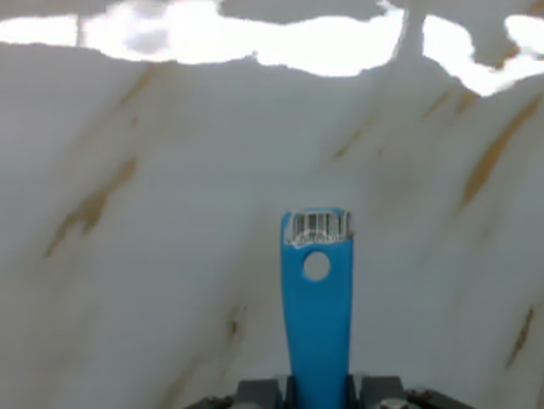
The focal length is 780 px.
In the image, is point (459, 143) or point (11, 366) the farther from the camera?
point (459, 143)

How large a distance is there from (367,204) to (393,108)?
0.05 metres

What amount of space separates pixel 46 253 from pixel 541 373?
0.21 m

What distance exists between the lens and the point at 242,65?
14.40 inches

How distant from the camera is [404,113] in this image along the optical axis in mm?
359

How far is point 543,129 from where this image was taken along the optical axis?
35.7 centimetres

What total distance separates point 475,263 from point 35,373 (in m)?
0.19

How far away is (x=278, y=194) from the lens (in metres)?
0.35

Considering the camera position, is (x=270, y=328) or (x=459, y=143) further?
(x=459, y=143)

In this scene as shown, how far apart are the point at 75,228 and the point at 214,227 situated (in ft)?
0.19

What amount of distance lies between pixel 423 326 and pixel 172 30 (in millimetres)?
178

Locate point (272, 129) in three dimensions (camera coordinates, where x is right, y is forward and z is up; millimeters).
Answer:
(0, 356, 34)

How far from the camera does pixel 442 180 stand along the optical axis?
34.9 centimetres

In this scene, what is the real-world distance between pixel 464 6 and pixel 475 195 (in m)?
0.10

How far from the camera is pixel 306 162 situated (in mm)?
351

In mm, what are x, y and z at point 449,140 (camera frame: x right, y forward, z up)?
(82, 355, 30)

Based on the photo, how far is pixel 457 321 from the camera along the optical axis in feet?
1.08

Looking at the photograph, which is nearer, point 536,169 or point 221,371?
point 221,371

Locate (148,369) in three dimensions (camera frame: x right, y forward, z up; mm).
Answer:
(-49, 324, -66)

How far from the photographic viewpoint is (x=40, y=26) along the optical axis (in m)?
0.37

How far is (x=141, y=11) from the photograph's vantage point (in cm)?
37.4
